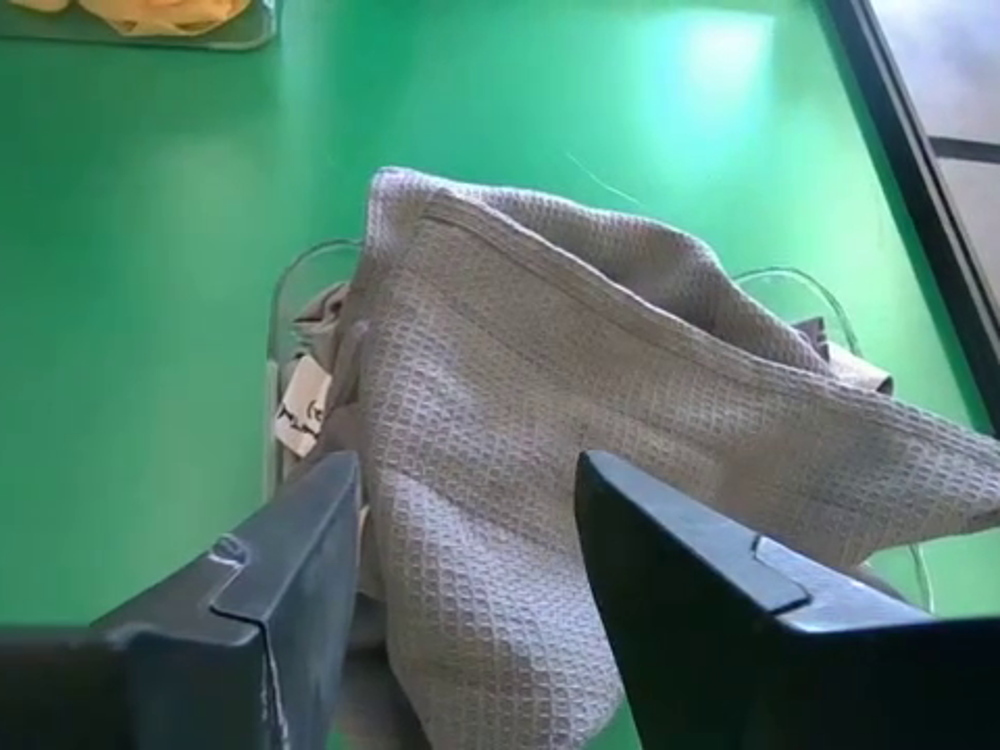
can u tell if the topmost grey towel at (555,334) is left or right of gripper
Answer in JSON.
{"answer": "right"}

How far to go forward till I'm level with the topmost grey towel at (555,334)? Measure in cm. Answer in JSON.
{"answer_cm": 12.6}

